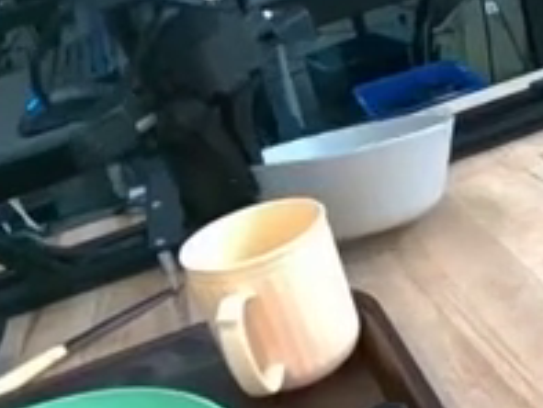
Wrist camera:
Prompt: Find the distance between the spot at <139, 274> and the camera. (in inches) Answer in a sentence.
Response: Seen from the camera, the spot at <139, 274> lies at a depth of 31 inches.

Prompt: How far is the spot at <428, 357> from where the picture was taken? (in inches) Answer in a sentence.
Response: The spot at <428, 357> has a depth from the camera of 20 inches.

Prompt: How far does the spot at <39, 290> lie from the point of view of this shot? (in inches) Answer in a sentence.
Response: The image puts the spot at <39, 290> at a depth of 31 inches.

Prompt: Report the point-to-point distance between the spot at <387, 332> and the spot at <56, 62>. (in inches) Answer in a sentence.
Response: Measured point to point, the spot at <387, 332> and the spot at <56, 62> are 37 inches apart.

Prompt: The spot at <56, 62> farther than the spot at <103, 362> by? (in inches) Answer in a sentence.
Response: The extra depth of the spot at <56, 62> over the spot at <103, 362> is 29 inches.

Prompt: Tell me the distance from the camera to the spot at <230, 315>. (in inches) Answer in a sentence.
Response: The distance between the lens and the spot at <230, 315> is 19 inches.

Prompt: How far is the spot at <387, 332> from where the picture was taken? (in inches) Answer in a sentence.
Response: The image puts the spot at <387, 332> at a depth of 20 inches.

